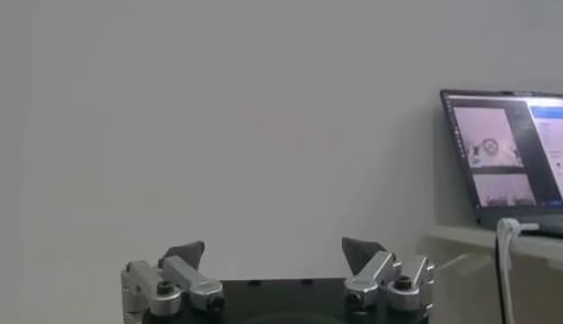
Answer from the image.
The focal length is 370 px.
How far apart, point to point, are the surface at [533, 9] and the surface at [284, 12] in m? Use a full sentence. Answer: Taking depth into account, the surface at [533, 9] and the surface at [284, 12] are 0.500m apart.
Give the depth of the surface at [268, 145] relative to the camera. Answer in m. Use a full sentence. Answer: The camera sees the surface at [268, 145] at a depth of 0.598m.
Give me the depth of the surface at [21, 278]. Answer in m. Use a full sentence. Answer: In camera coordinates, the surface at [21, 278] has a depth of 0.519m.
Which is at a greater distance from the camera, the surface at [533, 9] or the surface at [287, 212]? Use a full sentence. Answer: From the camera's viewpoint, the farther of the surface at [533, 9] and the surface at [287, 212] is the surface at [533, 9].
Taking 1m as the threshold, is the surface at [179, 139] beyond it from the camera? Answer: No
